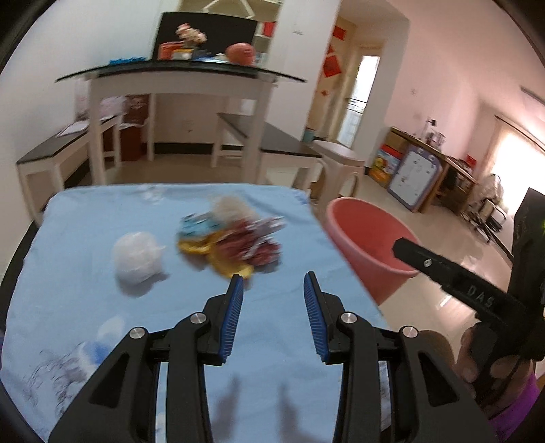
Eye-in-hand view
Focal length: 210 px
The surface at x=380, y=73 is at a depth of 192.0cm.
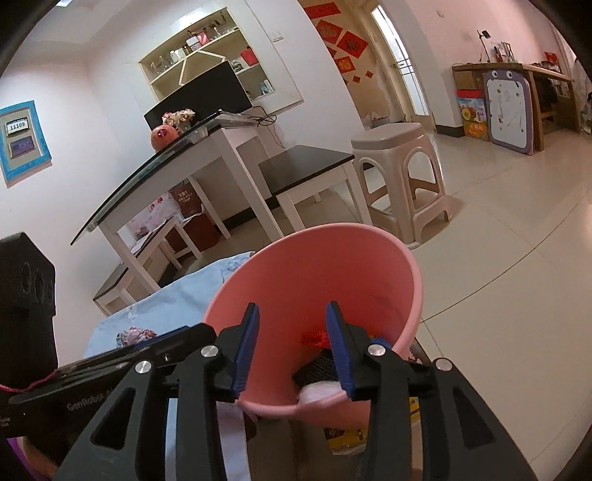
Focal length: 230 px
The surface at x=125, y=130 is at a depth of 139.5cm.
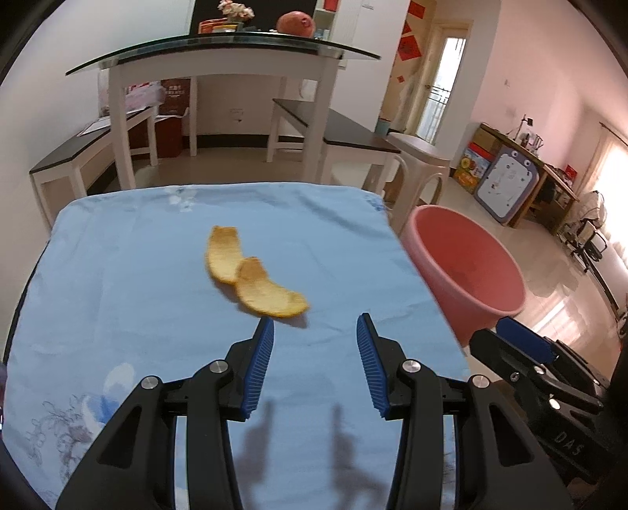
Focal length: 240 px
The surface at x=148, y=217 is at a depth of 26.0cm.
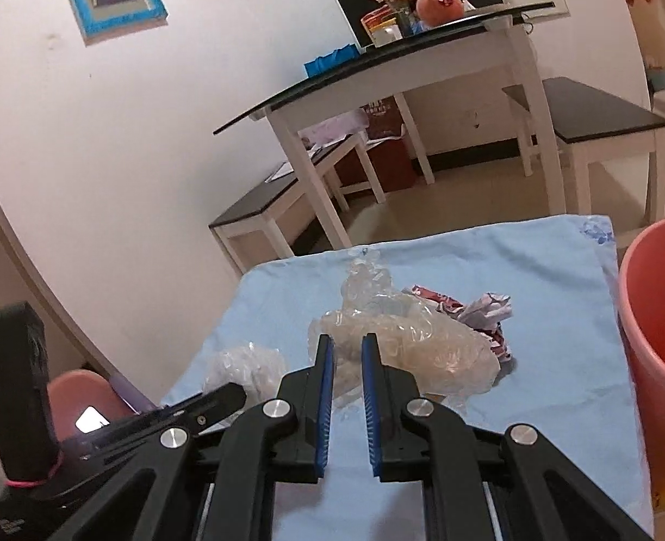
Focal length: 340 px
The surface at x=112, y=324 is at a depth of 91.9cm.
